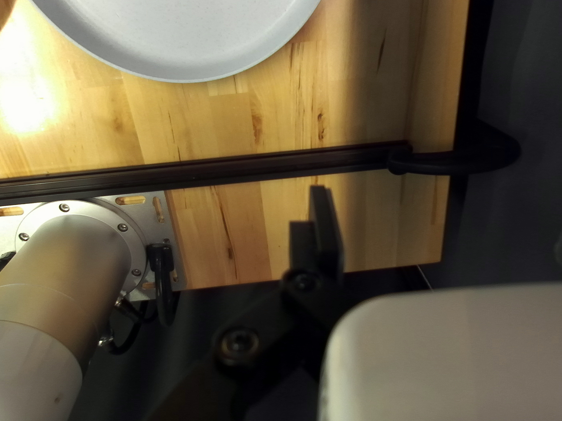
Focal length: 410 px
Prompt: is the camera less than 3.5 centimeters away from pixel (550, 308)
Write 1 for yes and 0 for no.
Response: 0

Prompt: Depth of pixel (436, 259) from the viewer?
Response: 46.6 centimeters

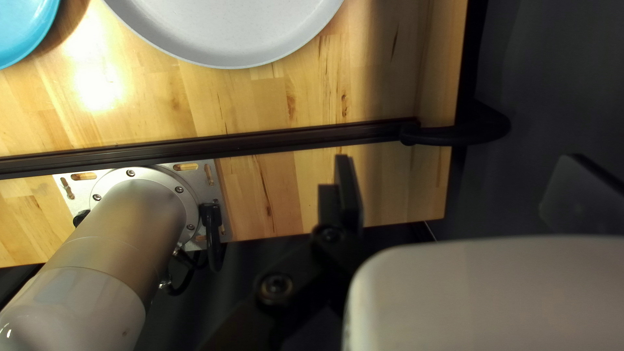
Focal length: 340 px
Prompt: is the camera less than 31 centimeters away from pixel (405, 237)
Write 1 for yes and 0 for no.
Response: 0

Prompt: Depth of pixel (122, 214) from the viewer?
Response: 33.3 centimeters

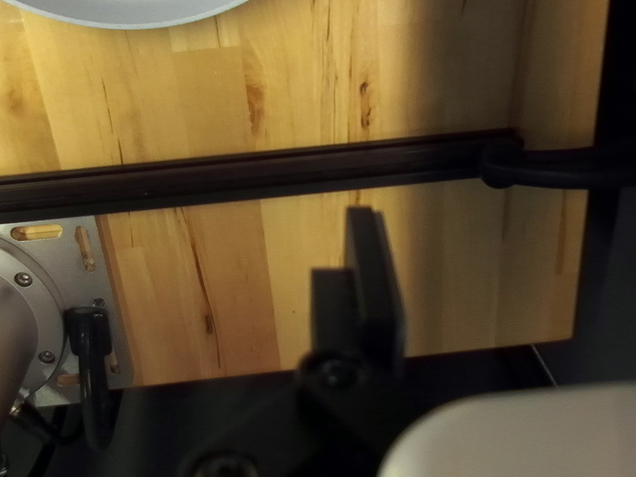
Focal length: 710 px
Prompt: is the camera less than 7 centimeters away from pixel (354, 253)
Write 1 for yes and 0 for no.
Response: 0

Prompt: Depth of pixel (279, 348) from the viewer?
Response: 45.2 centimeters

